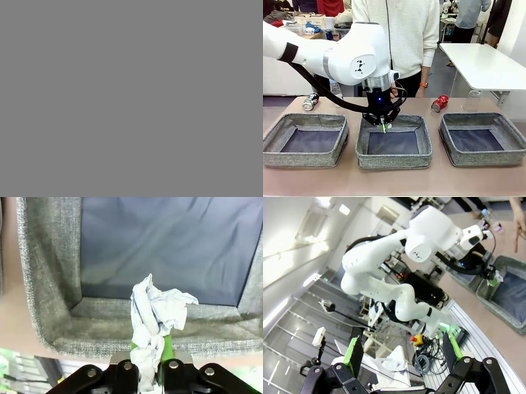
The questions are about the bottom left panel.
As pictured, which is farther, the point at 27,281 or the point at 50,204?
the point at 50,204

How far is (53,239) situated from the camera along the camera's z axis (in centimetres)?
22.3

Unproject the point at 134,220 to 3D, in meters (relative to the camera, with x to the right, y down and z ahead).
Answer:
(0.002, -0.079, 0.236)

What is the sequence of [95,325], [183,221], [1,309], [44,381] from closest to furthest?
[183,221] < [95,325] < [1,309] < [44,381]

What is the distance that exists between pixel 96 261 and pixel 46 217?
0.08 metres

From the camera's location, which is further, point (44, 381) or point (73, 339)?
point (44, 381)

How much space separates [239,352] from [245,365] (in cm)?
15.2

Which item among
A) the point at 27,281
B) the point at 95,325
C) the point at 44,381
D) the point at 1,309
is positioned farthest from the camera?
the point at 44,381

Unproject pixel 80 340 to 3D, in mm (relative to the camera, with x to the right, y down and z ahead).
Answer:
(-55, 49, 244)

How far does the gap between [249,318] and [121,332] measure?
0.578 ft

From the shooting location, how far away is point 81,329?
0.862ft

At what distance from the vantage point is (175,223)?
0.24 metres

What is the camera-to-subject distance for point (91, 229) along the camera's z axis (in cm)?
23.8

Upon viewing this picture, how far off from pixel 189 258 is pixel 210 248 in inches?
1.08

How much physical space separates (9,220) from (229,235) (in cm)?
26.1

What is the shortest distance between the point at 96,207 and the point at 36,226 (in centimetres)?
6.9

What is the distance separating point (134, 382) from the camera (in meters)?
0.10

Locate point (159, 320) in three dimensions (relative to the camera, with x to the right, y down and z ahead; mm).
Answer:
(16, 15, 136)

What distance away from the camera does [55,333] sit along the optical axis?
0.23 meters

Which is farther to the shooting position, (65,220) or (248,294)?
(248,294)

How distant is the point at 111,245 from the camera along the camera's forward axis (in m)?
0.25

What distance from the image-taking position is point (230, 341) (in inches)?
10.06

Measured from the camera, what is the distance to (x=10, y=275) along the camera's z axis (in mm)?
271
